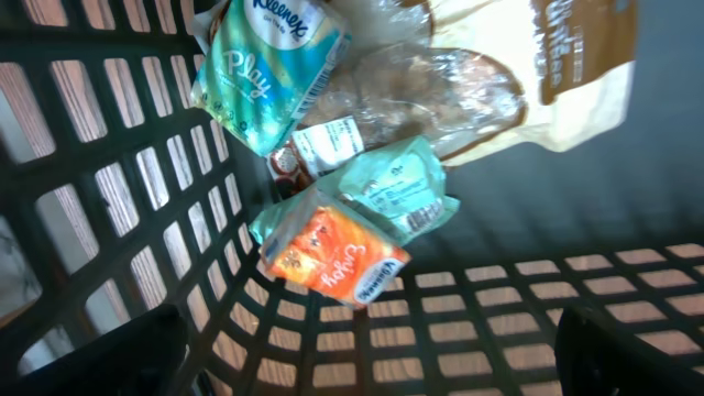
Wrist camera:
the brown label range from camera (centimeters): 19.0
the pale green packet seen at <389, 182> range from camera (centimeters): 21.1
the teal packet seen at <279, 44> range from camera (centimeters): 16.3
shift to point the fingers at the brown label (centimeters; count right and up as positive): 12.5, 6.8
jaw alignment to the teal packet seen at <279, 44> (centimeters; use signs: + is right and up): -3.3, 6.4
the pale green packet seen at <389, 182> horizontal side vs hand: right
